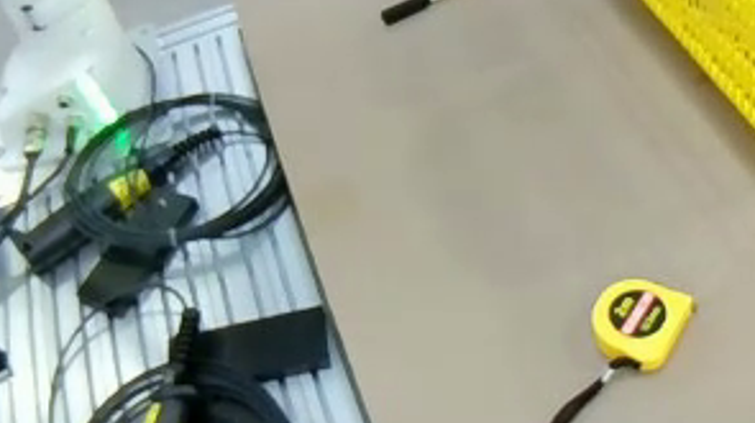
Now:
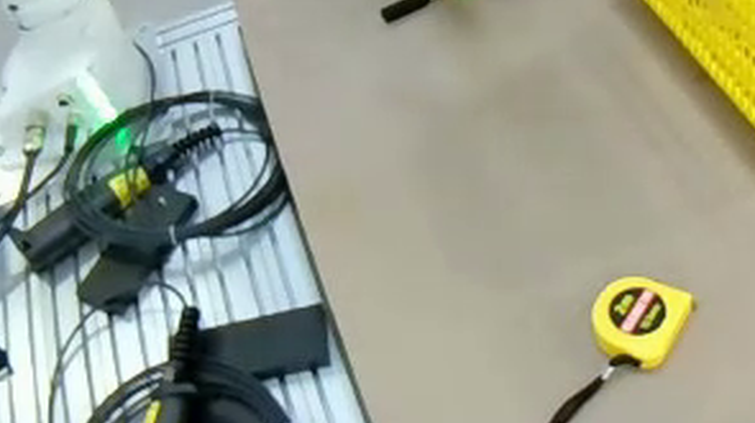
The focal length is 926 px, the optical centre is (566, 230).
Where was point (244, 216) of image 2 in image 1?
[244, 218]
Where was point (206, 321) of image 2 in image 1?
[206, 323]
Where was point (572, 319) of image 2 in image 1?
[571, 321]
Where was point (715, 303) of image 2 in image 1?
[715, 305]
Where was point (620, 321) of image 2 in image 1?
[620, 324]
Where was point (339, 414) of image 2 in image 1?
[338, 416]
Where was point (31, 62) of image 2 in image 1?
[31, 64]
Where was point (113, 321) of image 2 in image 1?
[114, 323]
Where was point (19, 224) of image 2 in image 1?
[19, 226]
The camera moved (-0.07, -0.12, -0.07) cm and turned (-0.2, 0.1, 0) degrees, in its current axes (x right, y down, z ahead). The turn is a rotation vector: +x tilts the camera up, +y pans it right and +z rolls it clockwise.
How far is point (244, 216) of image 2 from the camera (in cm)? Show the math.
Match in image 1: (244, 218)
Lens distortion: too large to triangulate
Depth ~ 87.6 cm
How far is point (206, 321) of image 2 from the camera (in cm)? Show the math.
Match in image 1: (206, 323)
Lens distortion: too large to triangulate
Depth ~ 82.1 cm
